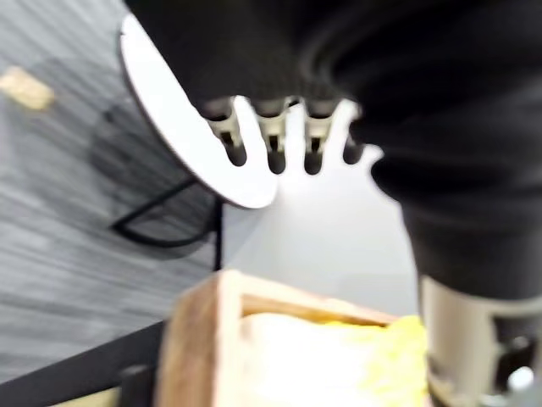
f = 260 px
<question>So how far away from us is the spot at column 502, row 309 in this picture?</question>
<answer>Roughly 90 mm.</answer>
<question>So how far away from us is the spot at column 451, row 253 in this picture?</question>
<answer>Roughly 85 mm.</answer>
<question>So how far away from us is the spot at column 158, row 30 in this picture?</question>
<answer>Roughly 65 mm.</answer>
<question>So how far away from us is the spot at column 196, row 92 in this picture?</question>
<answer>Roughly 87 mm.</answer>
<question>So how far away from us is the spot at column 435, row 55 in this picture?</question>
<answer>Roughly 49 mm.</answer>
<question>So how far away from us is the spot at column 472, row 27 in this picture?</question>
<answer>Roughly 44 mm.</answer>
